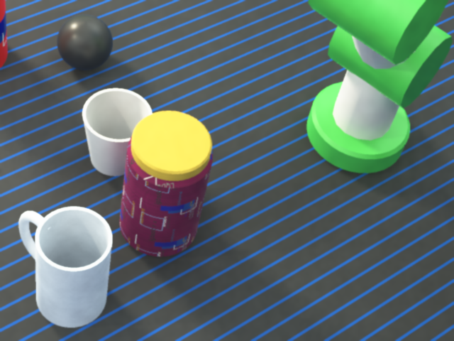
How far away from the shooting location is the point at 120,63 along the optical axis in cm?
118.6

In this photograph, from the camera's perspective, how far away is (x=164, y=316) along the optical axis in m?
0.984

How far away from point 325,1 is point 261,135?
0.941ft

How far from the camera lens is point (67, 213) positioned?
0.919m

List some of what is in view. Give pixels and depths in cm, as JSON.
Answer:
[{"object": "ball", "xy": [84, 42], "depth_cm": 112.0}, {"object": "mug", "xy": [69, 249], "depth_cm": 97.0}]

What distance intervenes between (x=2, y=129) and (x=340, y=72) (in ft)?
1.424

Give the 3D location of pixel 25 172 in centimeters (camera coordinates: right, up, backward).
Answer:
(-22.5, -0.2, -106.7)

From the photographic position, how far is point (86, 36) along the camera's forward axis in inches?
44.10

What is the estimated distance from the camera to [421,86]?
3.471 feet

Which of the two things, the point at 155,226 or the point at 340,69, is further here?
the point at 340,69

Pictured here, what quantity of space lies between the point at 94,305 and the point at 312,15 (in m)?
0.544

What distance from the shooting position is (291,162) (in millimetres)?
1132

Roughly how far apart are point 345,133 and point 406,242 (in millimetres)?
145

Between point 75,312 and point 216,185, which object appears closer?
point 75,312

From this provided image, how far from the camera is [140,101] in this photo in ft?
3.467

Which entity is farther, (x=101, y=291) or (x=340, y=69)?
(x=340, y=69)

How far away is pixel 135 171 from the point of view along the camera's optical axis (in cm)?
92.7

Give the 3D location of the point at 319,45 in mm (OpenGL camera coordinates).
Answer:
(122, 163, -1258)
